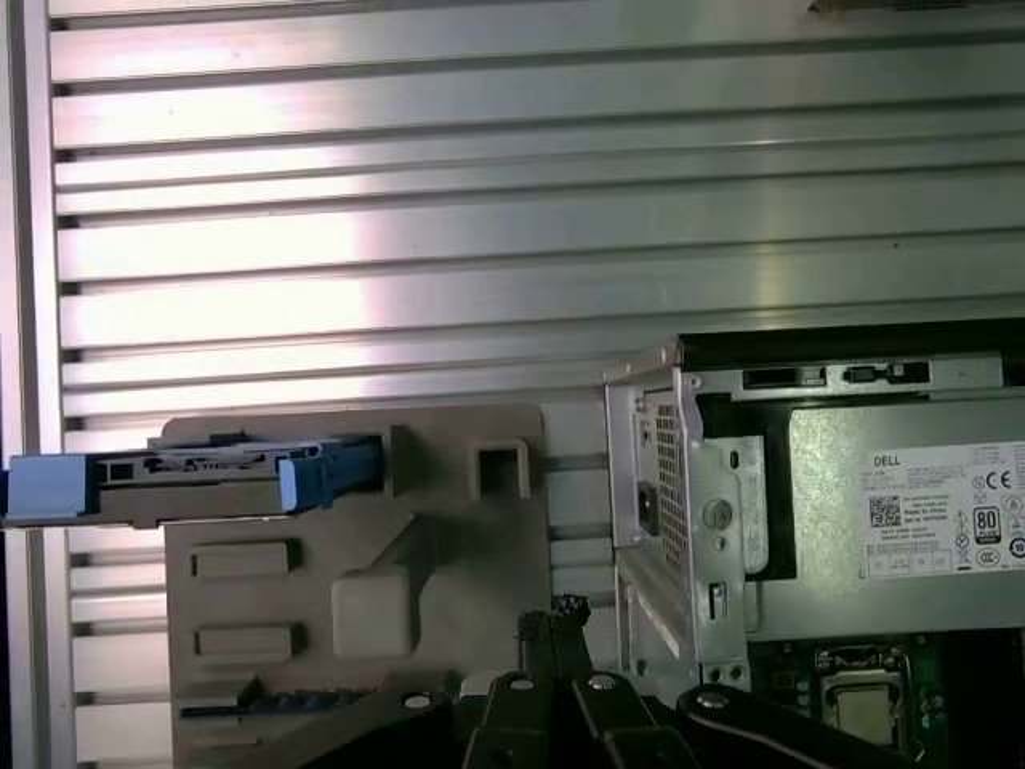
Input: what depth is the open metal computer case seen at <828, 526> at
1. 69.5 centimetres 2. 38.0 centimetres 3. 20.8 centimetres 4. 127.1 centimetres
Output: 3
